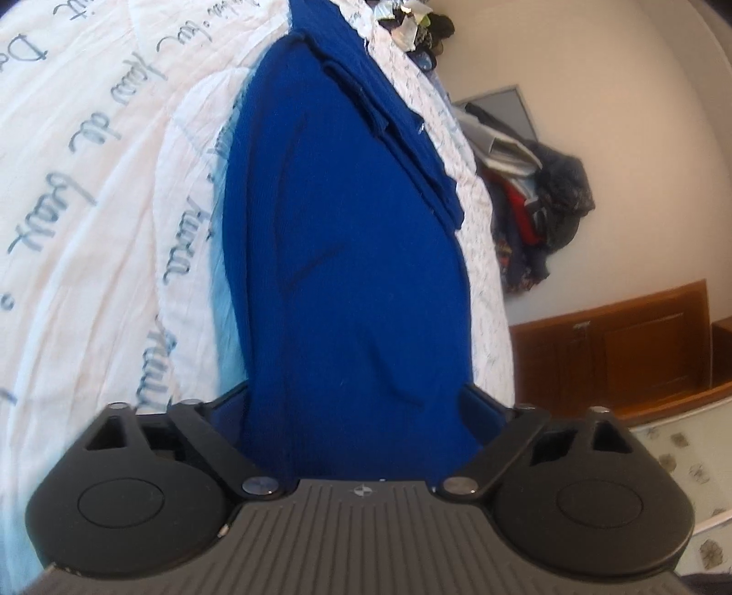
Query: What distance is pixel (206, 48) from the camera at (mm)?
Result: Around 152 mm
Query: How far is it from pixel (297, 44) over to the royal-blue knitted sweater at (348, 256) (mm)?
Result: Around 212 mm
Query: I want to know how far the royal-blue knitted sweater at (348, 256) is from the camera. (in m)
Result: Around 0.243 m
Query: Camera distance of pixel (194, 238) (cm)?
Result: Around 13.8 cm
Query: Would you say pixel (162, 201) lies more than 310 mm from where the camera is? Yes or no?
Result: No
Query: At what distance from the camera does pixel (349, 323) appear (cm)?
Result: Around 22.6 cm
